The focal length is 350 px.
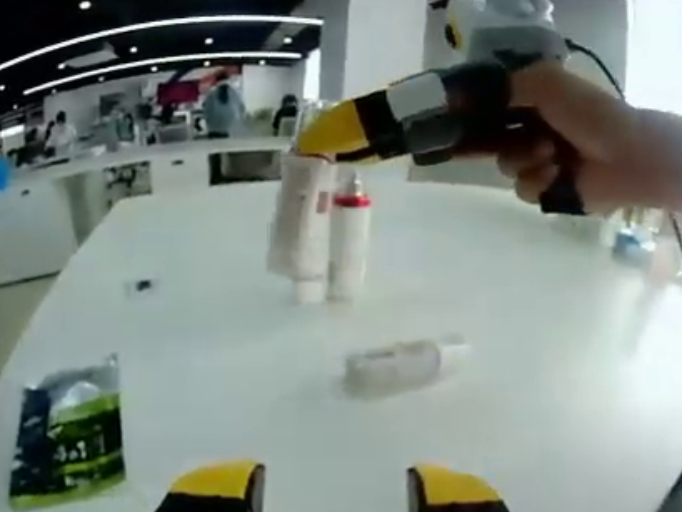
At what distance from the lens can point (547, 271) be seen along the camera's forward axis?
0.588 m

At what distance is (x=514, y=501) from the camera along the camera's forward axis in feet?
0.602

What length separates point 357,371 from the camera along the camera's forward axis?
283 mm

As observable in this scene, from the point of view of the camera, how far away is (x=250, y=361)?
1.041 feet

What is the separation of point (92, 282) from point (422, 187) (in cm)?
102.8

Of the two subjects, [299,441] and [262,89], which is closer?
[299,441]

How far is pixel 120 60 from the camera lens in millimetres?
4241

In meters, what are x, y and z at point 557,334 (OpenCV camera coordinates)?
(0.284, 0.093, 0.391)

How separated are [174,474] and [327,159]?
0.239 meters

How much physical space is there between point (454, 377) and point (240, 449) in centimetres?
20.4

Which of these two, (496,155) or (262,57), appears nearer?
(496,155)

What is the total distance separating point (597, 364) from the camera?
0.332 metres

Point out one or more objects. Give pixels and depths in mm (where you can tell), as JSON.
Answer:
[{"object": "red collar", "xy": [352, 200], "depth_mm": 392}, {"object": "frosted bottle", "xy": [290, 212], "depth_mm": 227}, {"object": "green packet", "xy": [67, 447], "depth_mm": 187}, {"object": "small clear bottle", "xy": [402, 364]}, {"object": "white table", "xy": [572, 372], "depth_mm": 318}]

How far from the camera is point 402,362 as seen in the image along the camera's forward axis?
0.291 meters

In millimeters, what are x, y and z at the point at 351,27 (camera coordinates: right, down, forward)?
(78, -1746, 2276)

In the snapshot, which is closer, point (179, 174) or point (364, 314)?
point (364, 314)

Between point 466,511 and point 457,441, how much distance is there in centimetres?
19.4

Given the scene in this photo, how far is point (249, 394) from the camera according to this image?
0.905ft
